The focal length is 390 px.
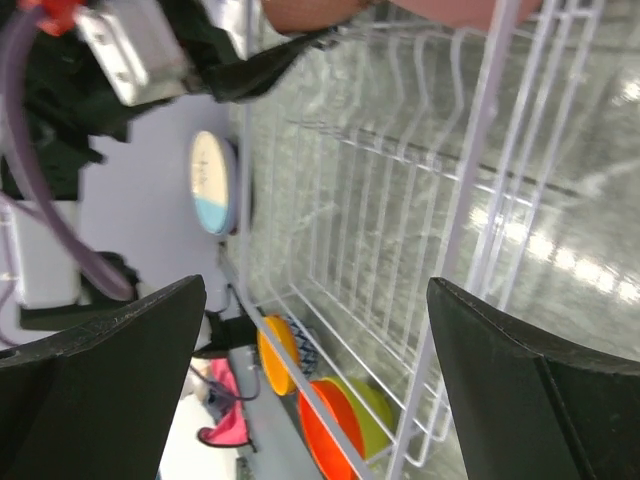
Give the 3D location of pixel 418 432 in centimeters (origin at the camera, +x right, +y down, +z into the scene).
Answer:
(9.4, 20.1, 40.4)

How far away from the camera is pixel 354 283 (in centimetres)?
48.4

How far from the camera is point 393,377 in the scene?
1.434 ft

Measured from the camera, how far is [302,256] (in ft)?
1.982

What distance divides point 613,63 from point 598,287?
0.132 m

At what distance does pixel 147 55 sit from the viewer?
0.199m

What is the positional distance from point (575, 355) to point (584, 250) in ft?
0.676

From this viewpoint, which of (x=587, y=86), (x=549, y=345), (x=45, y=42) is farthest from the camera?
(x=45, y=42)

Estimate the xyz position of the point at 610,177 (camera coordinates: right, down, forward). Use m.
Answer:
(0.167, -0.036, 0.229)

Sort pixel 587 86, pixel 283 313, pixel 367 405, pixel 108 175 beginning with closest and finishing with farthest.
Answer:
pixel 587 86 → pixel 367 405 → pixel 283 313 → pixel 108 175

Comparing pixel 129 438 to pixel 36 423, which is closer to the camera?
pixel 36 423

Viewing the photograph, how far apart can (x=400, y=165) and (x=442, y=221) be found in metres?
0.076

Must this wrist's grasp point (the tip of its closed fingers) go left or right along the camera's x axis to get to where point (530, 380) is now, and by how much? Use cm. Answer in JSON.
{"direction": "right", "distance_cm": 4.3}

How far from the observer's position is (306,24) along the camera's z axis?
0.965ft

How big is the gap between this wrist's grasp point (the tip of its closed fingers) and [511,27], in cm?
13.5

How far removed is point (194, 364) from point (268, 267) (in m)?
0.678

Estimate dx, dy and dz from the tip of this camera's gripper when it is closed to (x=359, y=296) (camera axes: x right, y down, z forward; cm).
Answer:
(4.4, 5.3, 33.0)

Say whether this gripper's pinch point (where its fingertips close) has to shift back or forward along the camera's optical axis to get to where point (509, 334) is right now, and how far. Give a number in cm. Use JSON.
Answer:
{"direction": "back", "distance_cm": 6.1}

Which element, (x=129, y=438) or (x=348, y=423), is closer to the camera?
(x=129, y=438)

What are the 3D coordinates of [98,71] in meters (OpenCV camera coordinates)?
(-0.168, -0.122, 0.286)

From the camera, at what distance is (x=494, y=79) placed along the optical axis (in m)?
0.169

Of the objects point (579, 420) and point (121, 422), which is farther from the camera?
point (121, 422)

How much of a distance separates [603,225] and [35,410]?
27.7 centimetres

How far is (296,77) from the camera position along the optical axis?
1.810 feet

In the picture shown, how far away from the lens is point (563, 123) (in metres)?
0.247

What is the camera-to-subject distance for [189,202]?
0.938 meters

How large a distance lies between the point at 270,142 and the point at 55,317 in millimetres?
394
